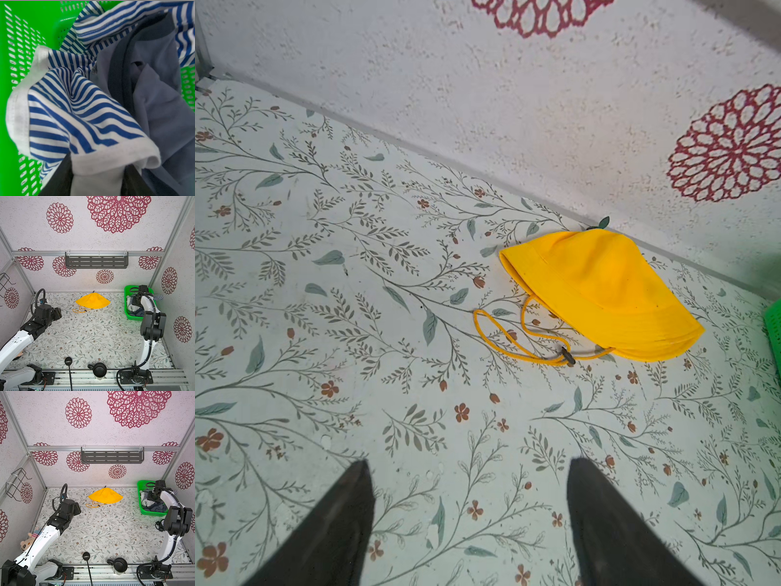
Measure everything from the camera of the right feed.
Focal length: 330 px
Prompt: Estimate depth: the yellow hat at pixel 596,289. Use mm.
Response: 442 mm.

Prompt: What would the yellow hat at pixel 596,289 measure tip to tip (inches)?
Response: 10.3 in.

